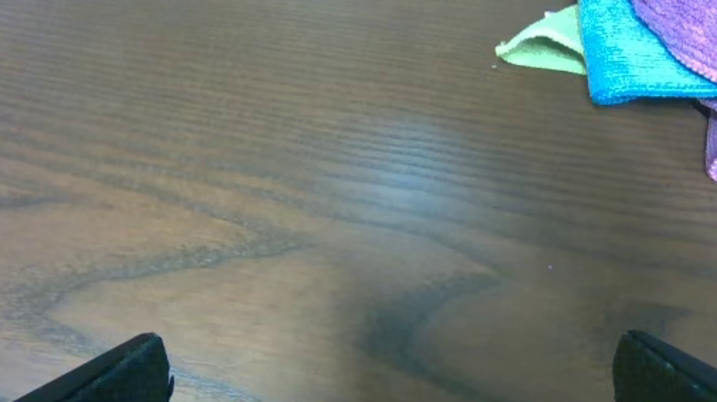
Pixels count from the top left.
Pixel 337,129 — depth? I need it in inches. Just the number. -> 8.7
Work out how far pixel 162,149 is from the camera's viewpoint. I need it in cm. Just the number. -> 21.7
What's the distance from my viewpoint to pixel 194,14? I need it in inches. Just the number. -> 10.0
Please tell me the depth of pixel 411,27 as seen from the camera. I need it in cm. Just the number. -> 25.0
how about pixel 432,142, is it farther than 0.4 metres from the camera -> No.
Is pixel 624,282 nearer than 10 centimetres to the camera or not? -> No.
